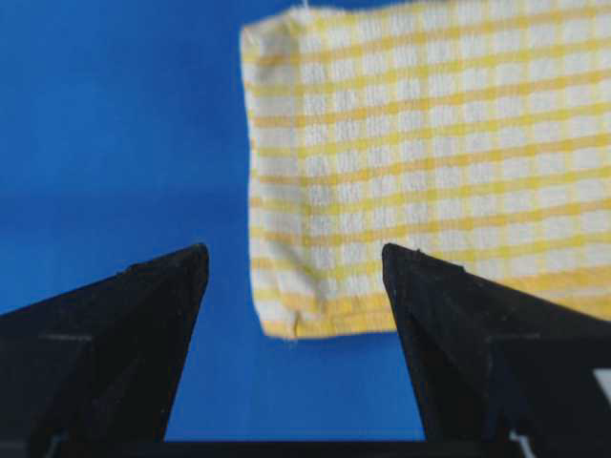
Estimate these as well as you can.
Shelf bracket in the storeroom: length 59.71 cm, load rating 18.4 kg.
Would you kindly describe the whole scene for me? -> A striped cloth in yellow and white lies on a plain blue surface, reaching the right side of the view. Its left edge is a little rumpled, and the nearest corner is slightly folded. Two dark gripper fingers reach in from the lower left and lower right.
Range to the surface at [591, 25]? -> 26.1 cm.
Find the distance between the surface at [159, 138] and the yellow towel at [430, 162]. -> 12.9 cm.
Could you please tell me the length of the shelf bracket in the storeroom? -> 59.71 cm
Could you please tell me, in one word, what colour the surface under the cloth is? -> Blue
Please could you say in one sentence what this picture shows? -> Two dark gripper fingers are positioned near the edge of a yellow and white striped cloth on a blue surface.
